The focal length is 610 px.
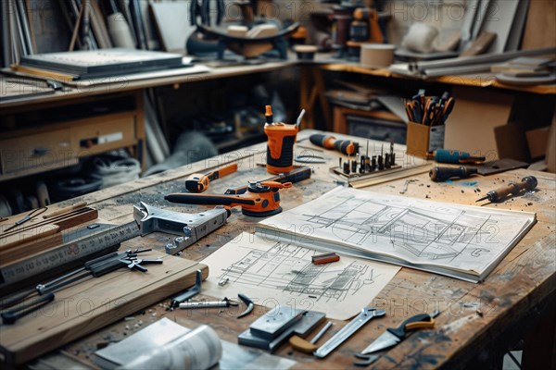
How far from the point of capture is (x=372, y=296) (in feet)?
3.99

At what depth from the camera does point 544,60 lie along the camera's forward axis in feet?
10.3

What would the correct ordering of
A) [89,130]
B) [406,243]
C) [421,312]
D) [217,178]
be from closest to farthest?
[421,312] < [406,243] < [217,178] < [89,130]

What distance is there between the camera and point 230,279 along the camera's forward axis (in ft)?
4.25

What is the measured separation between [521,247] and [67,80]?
2258mm

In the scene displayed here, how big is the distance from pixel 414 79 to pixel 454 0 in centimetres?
84

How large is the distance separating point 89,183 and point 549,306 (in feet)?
7.71

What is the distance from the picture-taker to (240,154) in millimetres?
2209

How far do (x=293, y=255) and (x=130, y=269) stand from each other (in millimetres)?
371

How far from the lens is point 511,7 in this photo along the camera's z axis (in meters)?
3.63

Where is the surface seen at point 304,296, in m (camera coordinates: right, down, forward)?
(0.05, 0.22, 1.22)

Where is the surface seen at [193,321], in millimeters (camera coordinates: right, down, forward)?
(-159, 256, 1137)

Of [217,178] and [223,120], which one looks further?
[223,120]

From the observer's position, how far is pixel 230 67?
365cm

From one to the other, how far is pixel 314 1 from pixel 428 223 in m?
3.40

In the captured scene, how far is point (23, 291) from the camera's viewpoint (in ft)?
3.88

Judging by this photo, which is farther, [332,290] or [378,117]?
[378,117]

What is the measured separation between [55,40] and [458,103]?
2405 millimetres

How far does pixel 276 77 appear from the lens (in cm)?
478

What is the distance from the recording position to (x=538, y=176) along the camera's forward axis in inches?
77.1

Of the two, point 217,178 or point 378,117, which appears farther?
point 378,117

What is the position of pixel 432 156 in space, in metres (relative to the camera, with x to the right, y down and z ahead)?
(0.54, -0.10, 2.13)

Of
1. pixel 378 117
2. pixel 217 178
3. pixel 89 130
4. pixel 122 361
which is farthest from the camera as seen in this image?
pixel 378 117
